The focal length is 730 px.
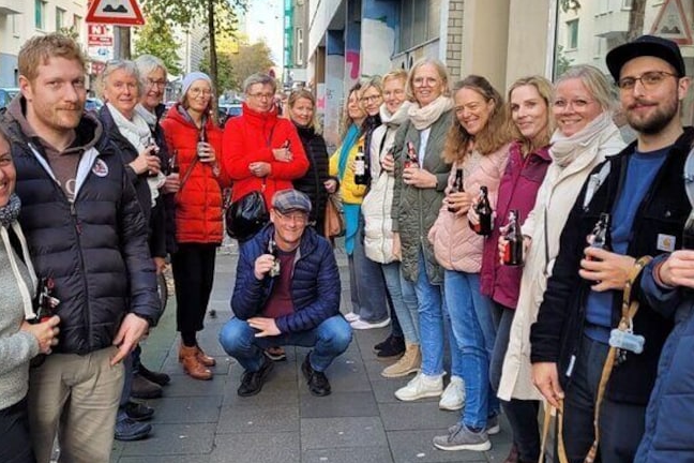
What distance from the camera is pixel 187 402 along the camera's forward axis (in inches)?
193

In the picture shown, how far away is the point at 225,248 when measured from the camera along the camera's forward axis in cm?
1000

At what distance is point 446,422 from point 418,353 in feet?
3.36

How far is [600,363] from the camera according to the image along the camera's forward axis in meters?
2.55

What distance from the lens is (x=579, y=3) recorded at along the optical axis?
5296 millimetres

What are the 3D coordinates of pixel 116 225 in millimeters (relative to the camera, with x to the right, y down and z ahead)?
(-913, -24, 2898)

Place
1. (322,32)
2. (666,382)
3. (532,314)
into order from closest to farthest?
(666,382)
(532,314)
(322,32)

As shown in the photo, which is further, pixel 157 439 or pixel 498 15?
pixel 498 15

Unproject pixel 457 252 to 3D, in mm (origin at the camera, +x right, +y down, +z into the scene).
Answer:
(620, 116, 4104)

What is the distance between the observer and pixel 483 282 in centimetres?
374

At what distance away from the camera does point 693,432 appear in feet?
6.47

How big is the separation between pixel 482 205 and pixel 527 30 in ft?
9.40

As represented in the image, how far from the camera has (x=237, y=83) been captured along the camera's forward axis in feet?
189

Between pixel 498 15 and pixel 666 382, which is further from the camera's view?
pixel 498 15

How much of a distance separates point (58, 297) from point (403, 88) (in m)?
3.27

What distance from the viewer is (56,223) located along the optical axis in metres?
2.67

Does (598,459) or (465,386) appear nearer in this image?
(598,459)

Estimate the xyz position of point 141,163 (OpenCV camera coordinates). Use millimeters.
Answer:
(-1144, -380, 4078)

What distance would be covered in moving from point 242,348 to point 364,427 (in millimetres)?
962

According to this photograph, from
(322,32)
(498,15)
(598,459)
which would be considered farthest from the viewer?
(322,32)

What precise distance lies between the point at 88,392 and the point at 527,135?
7.47ft

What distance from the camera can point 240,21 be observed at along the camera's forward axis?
2008 centimetres

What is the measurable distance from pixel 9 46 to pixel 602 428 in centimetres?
4434
